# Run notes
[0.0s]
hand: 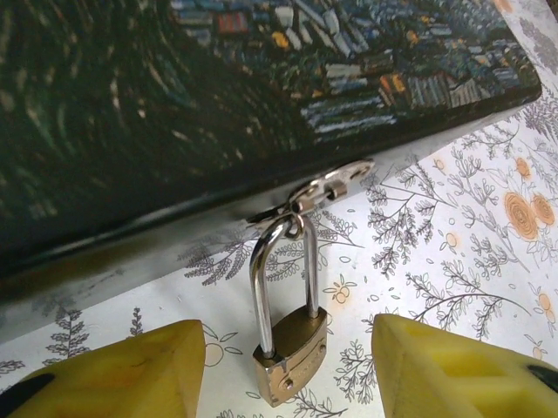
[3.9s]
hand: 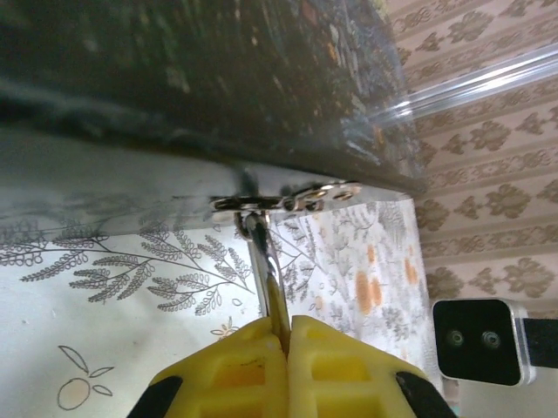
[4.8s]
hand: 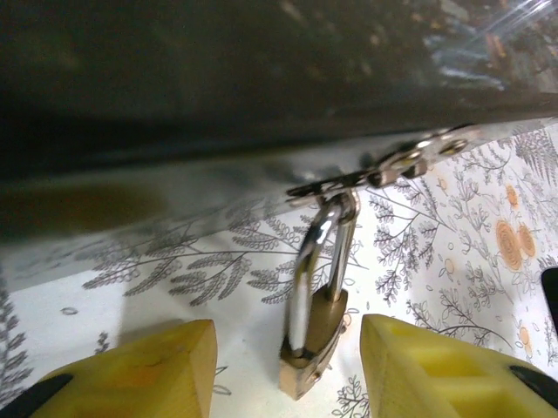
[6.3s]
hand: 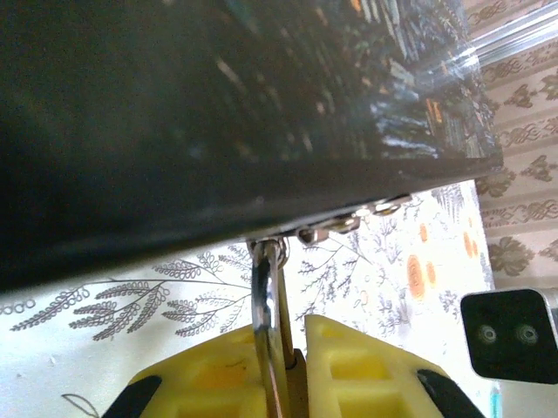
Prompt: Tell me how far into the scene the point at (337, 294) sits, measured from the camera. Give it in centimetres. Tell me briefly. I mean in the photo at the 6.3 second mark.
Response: About 18.8 centimeters.

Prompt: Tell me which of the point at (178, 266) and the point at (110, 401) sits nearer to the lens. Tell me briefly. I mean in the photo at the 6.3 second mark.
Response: The point at (110, 401), it seems.

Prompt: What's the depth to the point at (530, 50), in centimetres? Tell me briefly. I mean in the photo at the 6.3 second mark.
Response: Roughly 61.8 centimeters.

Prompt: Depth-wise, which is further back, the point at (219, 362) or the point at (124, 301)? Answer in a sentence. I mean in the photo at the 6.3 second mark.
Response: The point at (124, 301) is the farther one.

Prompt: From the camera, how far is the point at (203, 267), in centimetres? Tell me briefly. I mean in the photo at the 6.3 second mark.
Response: About 12.4 centimeters.

